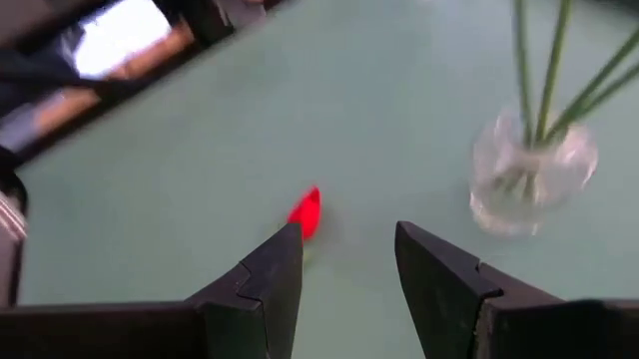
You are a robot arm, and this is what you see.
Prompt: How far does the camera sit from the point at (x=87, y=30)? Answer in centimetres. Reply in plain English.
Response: The z-distance from the camera to the point at (x=87, y=30) is 73.7cm.

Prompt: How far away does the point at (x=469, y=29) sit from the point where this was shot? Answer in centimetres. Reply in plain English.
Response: Looking through the camera, the point at (x=469, y=29) is about 38.5cm away.

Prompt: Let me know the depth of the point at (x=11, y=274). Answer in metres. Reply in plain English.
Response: The distance between the lens and the point at (x=11, y=274) is 0.395m.

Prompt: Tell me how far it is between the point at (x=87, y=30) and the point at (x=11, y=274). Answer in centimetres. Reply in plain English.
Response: A string stretched from the point at (x=87, y=30) to the point at (x=11, y=274) would measure 59.4cm.

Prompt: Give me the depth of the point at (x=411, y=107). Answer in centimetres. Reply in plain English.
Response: Seen from the camera, the point at (x=411, y=107) lies at a depth of 34.7cm.

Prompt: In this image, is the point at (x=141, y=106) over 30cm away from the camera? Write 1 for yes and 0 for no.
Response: 1

